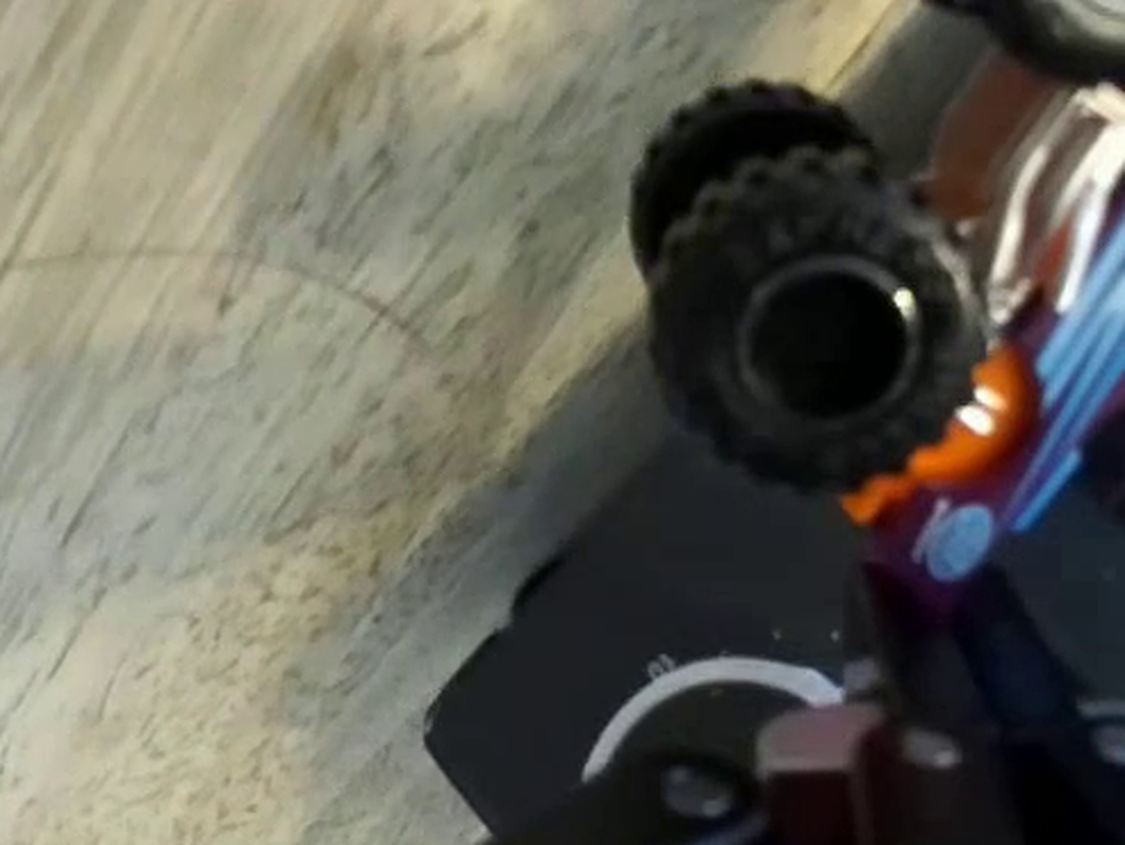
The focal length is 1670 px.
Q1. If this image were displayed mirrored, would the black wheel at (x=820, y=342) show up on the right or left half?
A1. left

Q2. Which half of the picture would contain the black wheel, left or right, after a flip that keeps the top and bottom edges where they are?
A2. left

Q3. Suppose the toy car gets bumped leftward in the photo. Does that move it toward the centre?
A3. yes

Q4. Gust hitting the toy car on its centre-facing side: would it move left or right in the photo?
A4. right

